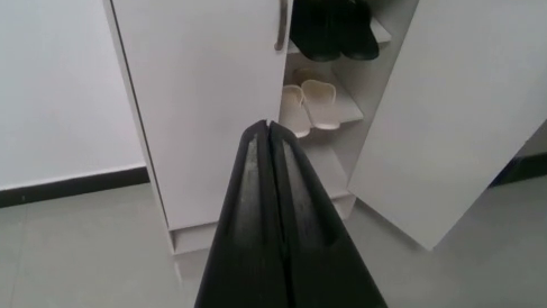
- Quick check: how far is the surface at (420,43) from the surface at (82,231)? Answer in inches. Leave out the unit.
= 36.3
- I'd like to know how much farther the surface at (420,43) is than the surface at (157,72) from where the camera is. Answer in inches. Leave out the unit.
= 4.9
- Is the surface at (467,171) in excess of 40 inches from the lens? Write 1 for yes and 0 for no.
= 0
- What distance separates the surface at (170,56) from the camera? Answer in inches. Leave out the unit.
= 19.6
